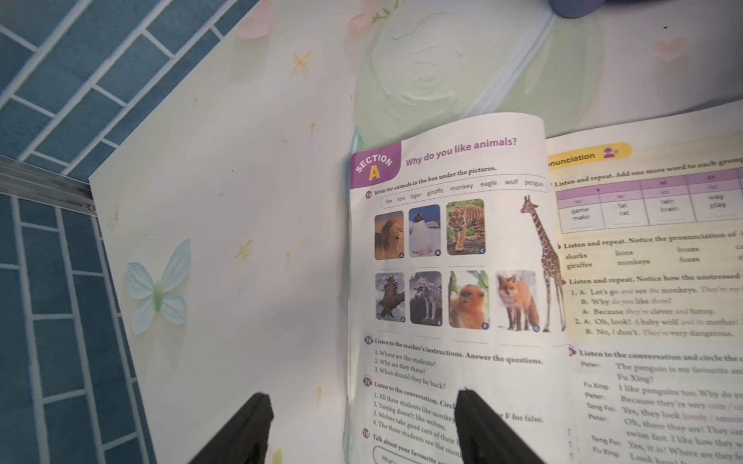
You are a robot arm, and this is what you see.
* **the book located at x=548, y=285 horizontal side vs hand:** Right
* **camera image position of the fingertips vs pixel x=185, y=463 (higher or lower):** Higher
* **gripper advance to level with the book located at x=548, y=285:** 2.7 in
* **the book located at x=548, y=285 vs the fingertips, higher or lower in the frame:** Higher
